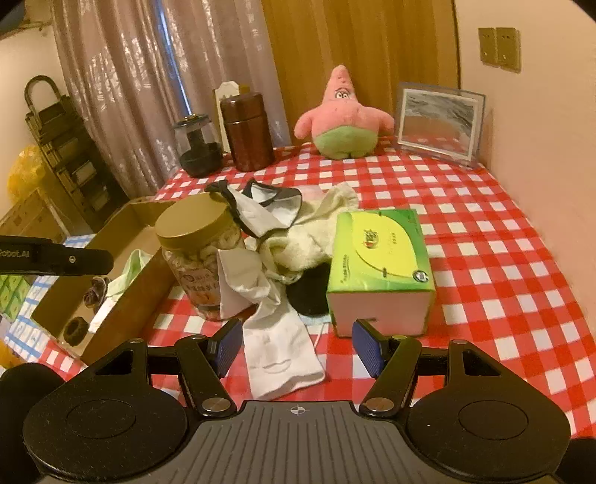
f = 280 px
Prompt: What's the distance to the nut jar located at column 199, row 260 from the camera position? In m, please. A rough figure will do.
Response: about 0.29 meters

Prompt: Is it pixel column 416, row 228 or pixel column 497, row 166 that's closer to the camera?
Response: pixel column 416, row 228

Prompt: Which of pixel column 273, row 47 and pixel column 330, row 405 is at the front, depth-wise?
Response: pixel column 330, row 405

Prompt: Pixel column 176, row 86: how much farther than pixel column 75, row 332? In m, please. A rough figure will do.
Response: about 1.06 meters

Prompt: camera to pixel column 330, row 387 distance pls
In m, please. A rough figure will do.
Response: about 0.25 meters

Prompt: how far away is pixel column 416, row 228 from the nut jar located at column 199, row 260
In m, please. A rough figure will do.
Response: about 0.24 meters

